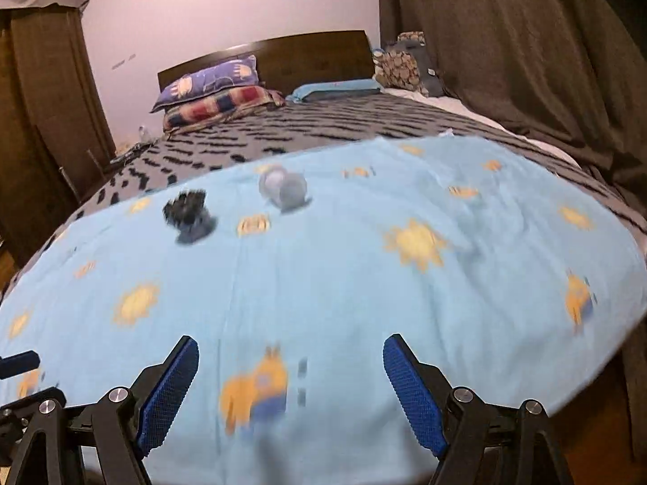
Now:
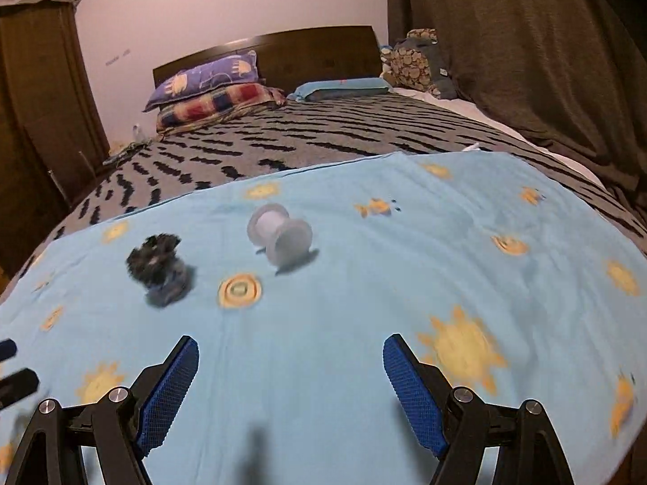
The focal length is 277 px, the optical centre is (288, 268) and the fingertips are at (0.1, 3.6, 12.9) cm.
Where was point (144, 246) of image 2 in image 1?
[175, 202]
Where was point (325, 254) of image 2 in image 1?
[317, 200]
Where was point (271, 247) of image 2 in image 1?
[277, 195]
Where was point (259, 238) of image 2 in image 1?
[267, 191]
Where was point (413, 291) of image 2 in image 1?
[381, 215]
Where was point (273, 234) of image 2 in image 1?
[278, 184]
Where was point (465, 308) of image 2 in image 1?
[419, 221]
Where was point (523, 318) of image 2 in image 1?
[469, 230]
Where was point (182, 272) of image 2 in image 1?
[207, 219]
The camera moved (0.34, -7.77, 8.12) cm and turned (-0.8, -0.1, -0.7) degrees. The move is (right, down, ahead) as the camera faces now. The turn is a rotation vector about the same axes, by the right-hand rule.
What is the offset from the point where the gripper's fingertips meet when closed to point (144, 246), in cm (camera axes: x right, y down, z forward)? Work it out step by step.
Same point in image 1: (175, 202)
Lens distortion: too large to triangulate
Depth by eye ≈ 26.1 cm
Right of the camera ≈ -15.1 cm
Down from the camera ≈ -2.3 cm
From the fingertips = (right, down, depth) - fingertips = (-15.1, -2.3, 26.1) - (0.1, 3.6, 12.9) = (-15.2, -5.9, 13.2) cm
Is that point where the fingertips would close? no
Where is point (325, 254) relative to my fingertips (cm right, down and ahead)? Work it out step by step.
Same point in image 1: (317, 200)
Lens distortion: small
With the camera's turn undone = (317, 200) rotated by (0.8, 0.1, 0.7) degrees = (318, 196)
Disparity in y = 196 - 254 = -58 px
Pixels from centre = 196 - 268 = -72 px
Depth = (focal length × move down - pixels from centre × move ahead) / disparity = (277 × (-7.77) - (-72) × 8.12) / (-58) = (-2152.29 - (-584.64)) / (-58) = -1567.65 / (-58) = 27.0 cm
Right of the camera = (x - centre x) × depth / focal length = (325 - 288) × 27.0 / 277 = 3.6 cm
Down from the camera = (y - centre y) × depth / focal length = (254 - 268) × 27.0 / 277 = -1.4 cm
From the fingertips = (right, down, depth) - fingertips = (3.6, -1.4, 27.0) - (0.1, 3.6, 12.9) = (3.5, -5.0, 14.1) cm
Is that point where the fingertips would close? no
